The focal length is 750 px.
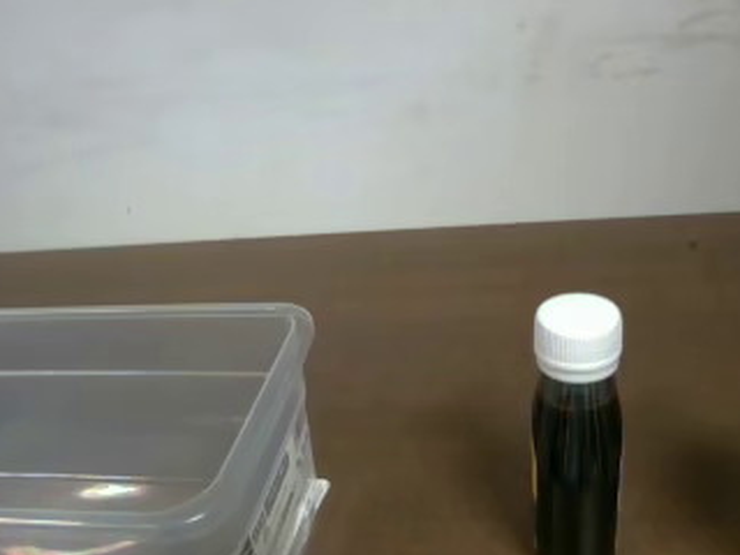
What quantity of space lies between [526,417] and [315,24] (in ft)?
1.14

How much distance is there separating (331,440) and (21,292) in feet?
1.19

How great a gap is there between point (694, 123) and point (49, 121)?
1.719ft

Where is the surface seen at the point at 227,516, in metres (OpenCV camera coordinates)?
(-0.044, 0.074, 0.228)

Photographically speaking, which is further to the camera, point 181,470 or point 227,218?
point 227,218

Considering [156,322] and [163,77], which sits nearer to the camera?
[156,322]

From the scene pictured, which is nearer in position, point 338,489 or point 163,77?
point 338,489

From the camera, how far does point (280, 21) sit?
58.0 cm

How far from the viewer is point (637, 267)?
20.77 inches

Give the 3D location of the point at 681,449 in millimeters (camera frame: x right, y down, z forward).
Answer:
(149, 83, 356)

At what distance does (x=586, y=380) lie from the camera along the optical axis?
0.849 feet

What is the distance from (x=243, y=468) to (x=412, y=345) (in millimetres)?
240

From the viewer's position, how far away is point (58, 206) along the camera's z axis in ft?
2.25

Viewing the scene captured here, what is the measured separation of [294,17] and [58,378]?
0.34m

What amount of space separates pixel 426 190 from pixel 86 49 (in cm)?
29.9

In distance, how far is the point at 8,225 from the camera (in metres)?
0.70

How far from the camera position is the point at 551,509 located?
283mm

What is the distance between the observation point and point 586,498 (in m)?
0.28

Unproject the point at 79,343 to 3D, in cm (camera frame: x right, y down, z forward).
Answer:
(-13.5, 3.1, 34.5)

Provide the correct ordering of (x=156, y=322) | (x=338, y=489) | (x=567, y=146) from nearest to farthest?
(x=156, y=322), (x=338, y=489), (x=567, y=146)

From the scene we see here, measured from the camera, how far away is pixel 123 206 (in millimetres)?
675

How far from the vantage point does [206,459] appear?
1.191ft

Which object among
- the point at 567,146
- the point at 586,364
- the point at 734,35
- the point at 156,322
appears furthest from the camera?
the point at 567,146
